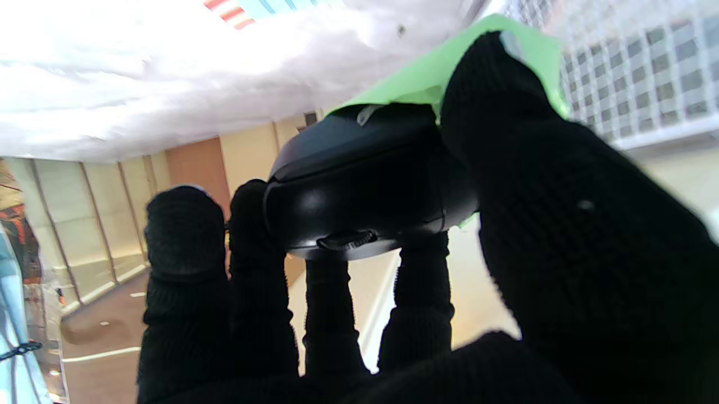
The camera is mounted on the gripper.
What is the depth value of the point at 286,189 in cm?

11.0 cm

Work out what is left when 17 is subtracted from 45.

Subtracting 17 from 45 leaves 28.

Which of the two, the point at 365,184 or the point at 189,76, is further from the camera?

the point at 189,76

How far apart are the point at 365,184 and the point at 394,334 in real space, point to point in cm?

6.8 cm

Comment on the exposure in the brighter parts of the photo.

Overexposed and washed out in places

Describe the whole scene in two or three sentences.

A black-gloved hand holds a smooth, dark, rounded object in the middle of the view, with a bright green piece of material behind it. Around it are crinkled white plastic, a white grid-like mesh and tan panels. The floor and a cluttered area can be seen toward the left.

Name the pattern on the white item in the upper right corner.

A grid or mesh pattern

